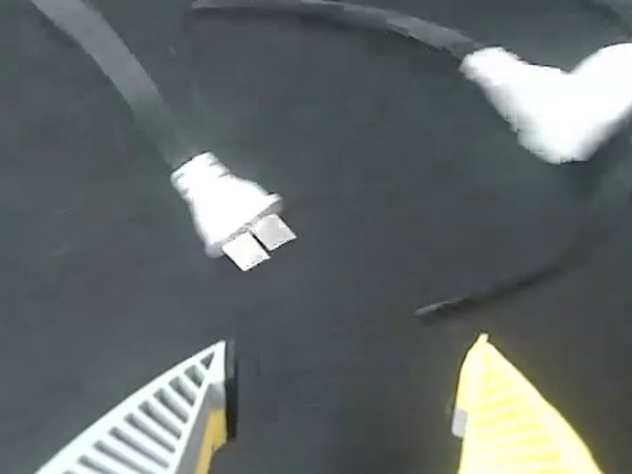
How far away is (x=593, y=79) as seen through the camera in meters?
0.266

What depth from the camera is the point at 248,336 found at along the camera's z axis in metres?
0.220

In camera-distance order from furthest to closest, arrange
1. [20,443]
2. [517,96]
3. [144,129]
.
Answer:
[517,96] > [144,129] > [20,443]

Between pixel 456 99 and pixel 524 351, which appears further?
pixel 456 99

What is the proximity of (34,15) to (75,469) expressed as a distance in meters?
0.242

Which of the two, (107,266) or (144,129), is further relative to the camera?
(144,129)

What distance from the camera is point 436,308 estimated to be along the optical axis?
0.771 ft

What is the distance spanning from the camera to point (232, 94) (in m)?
0.265

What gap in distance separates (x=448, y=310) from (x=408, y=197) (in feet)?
0.162

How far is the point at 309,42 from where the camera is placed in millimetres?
282

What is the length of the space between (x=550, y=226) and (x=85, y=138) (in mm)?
191

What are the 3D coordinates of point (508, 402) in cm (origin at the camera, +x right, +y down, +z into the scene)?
(3.4, 3.0, 11.2)

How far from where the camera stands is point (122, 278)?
0.730ft

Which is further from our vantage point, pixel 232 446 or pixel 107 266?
pixel 107 266

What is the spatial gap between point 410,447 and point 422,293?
0.057m

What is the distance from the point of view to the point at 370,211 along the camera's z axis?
0.249 metres

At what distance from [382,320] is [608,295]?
90 mm

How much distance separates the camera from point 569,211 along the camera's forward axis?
0.860 ft

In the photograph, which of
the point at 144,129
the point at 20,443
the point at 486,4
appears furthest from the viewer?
the point at 486,4

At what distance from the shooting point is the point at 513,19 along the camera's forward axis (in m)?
0.304

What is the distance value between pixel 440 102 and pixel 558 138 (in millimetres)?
50

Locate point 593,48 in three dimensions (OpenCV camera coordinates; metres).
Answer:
(0.128, -0.087, 0.303)

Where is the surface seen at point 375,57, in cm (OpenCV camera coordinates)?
(2.6, -8.0, 28.3)
